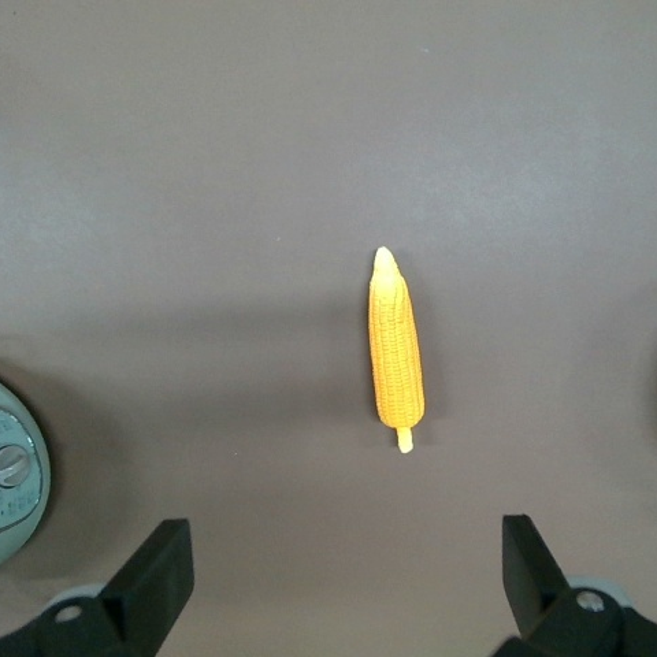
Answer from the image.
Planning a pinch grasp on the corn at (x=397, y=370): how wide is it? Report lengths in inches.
Somewhere near 2 inches.
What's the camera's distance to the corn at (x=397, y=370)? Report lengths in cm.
Depth: 52 centimeters.
